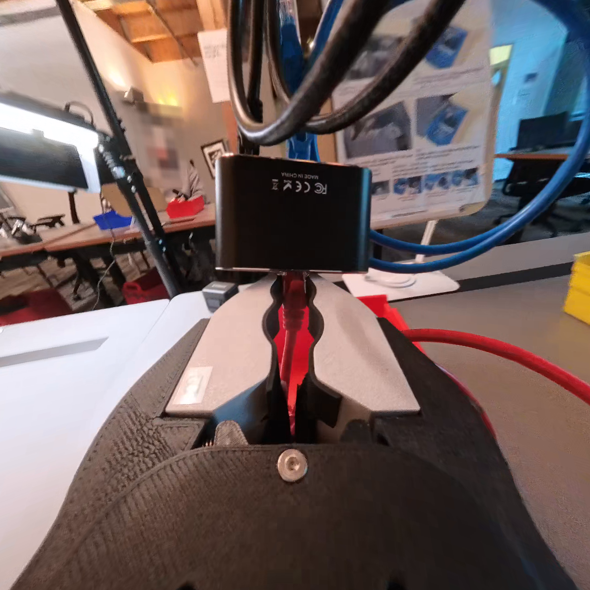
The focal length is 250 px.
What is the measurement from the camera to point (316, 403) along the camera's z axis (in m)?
0.07

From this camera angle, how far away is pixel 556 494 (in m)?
0.22

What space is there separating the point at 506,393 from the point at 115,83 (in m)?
5.63

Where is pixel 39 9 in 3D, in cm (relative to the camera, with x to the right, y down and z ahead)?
(-305.3, -341.7, 296.1)

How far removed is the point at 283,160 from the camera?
0.10 metres

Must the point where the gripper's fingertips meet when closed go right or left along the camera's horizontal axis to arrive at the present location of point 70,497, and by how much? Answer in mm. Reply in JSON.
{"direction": "left", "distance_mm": 44}

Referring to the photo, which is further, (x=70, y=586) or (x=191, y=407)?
(x=191, y=407)

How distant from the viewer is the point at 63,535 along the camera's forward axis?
0.04 m

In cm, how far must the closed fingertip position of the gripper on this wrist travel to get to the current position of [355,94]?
45.0

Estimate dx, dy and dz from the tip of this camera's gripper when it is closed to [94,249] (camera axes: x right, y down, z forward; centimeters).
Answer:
(-135.4, -29.5, 153.1)

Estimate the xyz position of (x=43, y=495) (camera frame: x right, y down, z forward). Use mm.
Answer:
(-283, 226, 278)

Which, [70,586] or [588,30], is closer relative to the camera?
[70,586]

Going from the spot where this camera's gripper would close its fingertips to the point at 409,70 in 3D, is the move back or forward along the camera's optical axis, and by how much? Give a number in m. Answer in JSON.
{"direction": "back", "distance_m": 0.086}

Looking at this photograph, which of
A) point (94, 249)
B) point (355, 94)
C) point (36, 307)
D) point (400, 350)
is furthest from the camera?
point (36, 307)

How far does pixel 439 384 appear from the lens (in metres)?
0.07

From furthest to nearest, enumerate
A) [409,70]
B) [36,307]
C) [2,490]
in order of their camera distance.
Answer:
[36,307]
[2,490]
[409,70]

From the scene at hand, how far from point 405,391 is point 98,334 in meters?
0.69

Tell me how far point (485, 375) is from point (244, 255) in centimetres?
38.4

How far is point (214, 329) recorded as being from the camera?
0.09m

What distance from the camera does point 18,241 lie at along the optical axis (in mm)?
1668

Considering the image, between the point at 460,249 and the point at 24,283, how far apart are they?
4.53 m

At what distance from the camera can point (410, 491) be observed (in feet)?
0.15

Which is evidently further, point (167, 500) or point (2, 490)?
point (2, 490)

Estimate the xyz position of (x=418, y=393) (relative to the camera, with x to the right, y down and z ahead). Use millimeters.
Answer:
(34, 27, 67)

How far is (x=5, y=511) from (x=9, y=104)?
0.52 metres

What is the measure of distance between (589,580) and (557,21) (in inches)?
254.04

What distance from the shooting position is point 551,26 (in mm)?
3600
